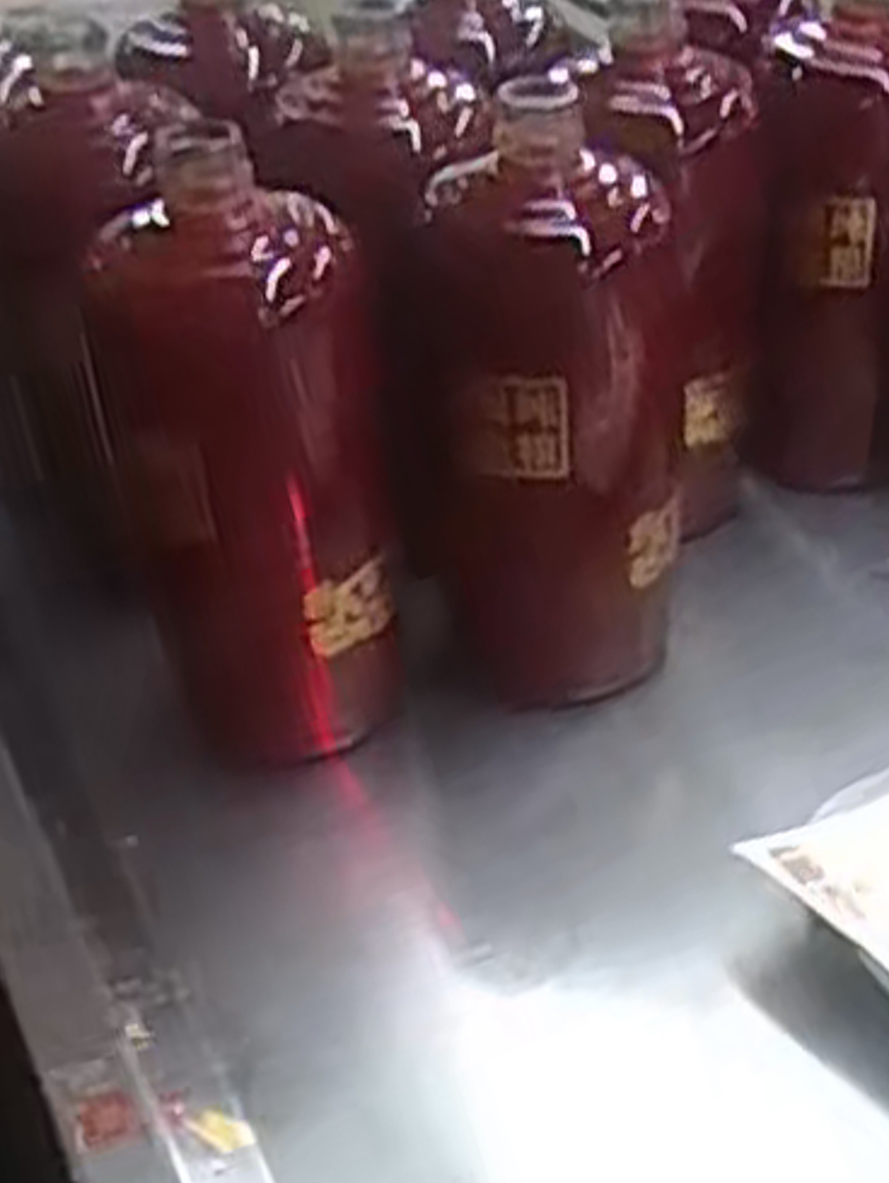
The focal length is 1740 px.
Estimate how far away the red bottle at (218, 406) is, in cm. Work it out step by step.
Endpoints: (202, 124), (283, 768)
Real size ≈ 20.0 cm
Size in the image = √((283 − 202)² + (768 − 124)²) = 649 px
Distance = focal length × real size ÷ size in the image = 1740 × 20.0 ÷ 649 = 53.6 cm
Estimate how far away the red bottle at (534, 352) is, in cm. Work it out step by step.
Endpoints: (550, 75), (550, 709)
Real size ≈ 20.5 cm
Size in the image = 709 − 75 = 634 px
Distance = focal length × real size ÷ size in the image = 1740 × 20.5 ÷ 634 = 56.3 cm
